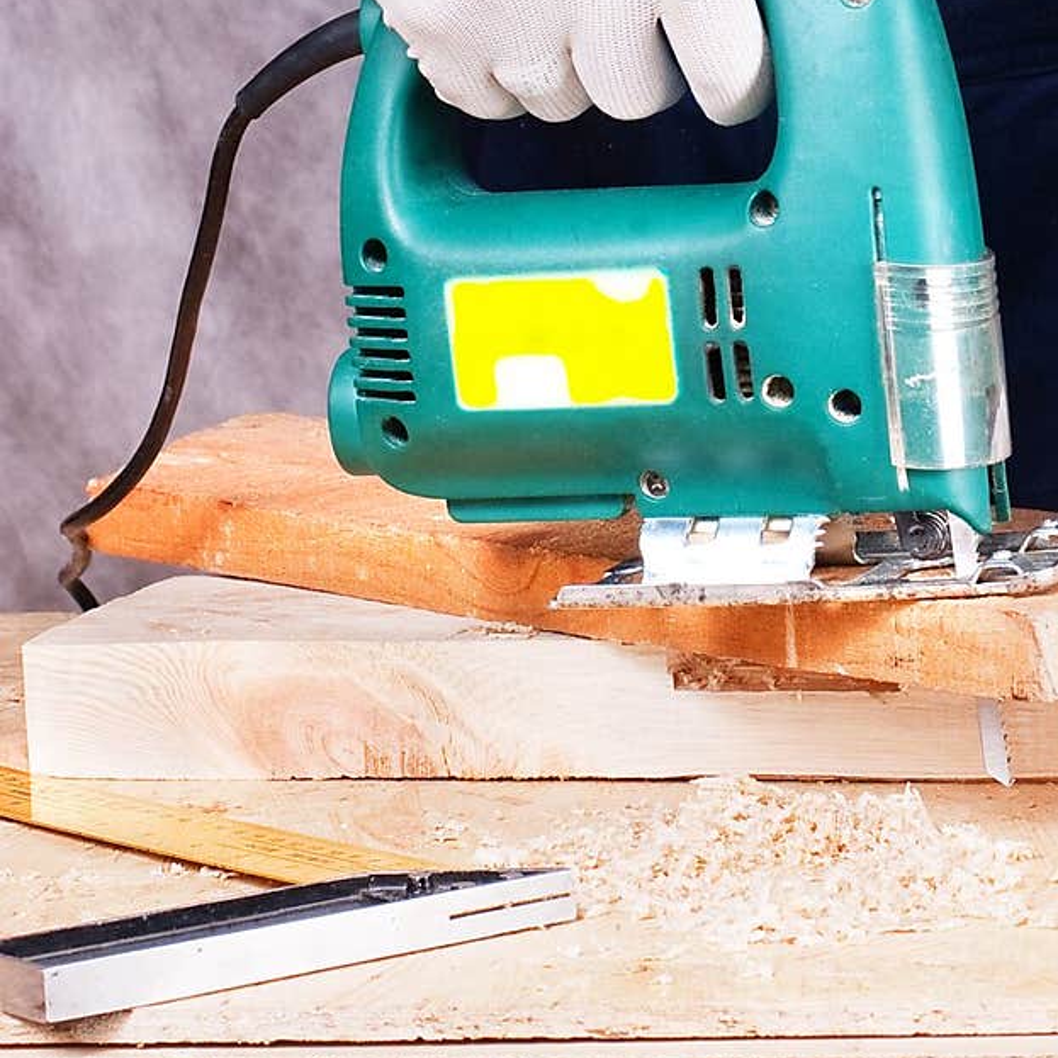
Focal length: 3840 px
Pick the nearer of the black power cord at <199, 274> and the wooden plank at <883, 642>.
The wooden plank.

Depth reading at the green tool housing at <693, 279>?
46.9 inches.

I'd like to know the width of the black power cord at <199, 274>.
0.3 inches.

